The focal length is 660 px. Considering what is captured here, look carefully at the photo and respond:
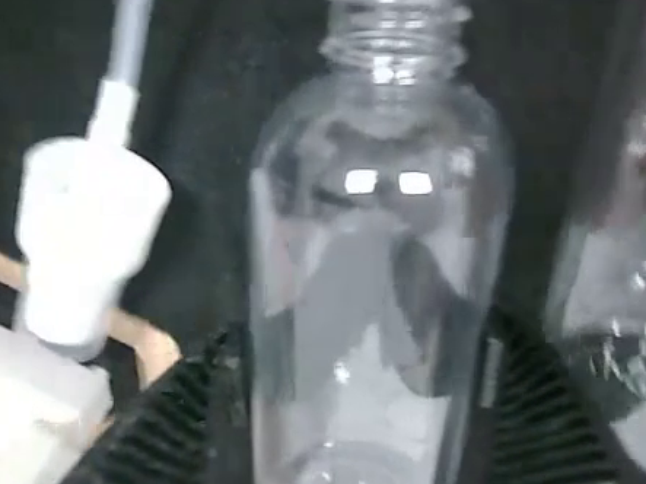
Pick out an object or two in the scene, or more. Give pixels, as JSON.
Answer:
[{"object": "uncapped clear bottle", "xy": [382, 203]}]

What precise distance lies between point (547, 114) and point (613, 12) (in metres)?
0.019

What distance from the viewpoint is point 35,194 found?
11.8cm

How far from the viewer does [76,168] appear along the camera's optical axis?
0.117 m

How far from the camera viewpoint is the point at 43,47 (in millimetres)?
119

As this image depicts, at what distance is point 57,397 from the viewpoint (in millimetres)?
144

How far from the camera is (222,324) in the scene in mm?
143

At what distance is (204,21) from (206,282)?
0.052m

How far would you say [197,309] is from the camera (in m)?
0.142

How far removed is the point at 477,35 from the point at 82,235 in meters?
0.078

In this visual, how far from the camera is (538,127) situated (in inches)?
4.60

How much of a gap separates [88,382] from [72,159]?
0.054m

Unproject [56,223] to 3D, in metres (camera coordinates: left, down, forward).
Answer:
(0.047, -0.003, 0.120)

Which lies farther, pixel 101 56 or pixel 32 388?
pixel 32 388

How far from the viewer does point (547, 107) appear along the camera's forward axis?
0.115 metres

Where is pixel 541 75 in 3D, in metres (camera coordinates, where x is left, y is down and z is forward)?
(-0.037, -0.029, 0.113)

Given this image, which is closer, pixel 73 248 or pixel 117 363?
pixel 73 248
